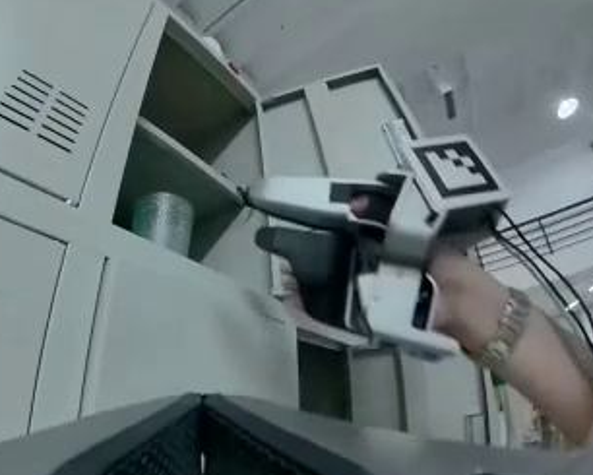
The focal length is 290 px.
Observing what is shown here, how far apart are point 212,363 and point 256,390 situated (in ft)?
0.24

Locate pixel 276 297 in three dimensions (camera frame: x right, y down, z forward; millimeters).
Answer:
(-25, 80, 391)

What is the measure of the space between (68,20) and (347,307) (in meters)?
0.39

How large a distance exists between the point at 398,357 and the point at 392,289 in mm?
443

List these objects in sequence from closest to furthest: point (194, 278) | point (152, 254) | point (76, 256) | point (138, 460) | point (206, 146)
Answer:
point (138, 460) < point (76, 256) < point (152, 254) < point (194, 278) < point (206, 146)

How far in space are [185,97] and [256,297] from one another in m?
0.45

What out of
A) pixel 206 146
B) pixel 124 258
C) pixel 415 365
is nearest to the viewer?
pixel 124 258

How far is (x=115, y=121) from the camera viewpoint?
8.94 inches

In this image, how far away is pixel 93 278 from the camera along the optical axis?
0.16 metres

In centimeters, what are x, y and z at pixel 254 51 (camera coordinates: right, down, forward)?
(-17.5, -106.1, 153.3)

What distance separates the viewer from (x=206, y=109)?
1.909 feet

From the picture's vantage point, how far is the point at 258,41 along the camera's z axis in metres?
1.49

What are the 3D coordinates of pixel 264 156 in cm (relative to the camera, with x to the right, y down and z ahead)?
(-5.2, -14.6, 52.1)

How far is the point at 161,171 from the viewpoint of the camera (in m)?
0.41

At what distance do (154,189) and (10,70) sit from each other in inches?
11.96

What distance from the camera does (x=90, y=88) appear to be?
20.9 centimetres

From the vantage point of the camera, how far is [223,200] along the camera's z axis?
0.50 meters

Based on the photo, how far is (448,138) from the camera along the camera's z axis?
0.765ft

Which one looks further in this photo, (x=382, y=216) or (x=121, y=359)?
(x=382, y=216)

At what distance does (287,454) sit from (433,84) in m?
5.43

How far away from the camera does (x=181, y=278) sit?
0.792 ft

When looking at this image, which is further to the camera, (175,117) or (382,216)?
(175,117)

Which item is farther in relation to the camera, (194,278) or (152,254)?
(194,278)
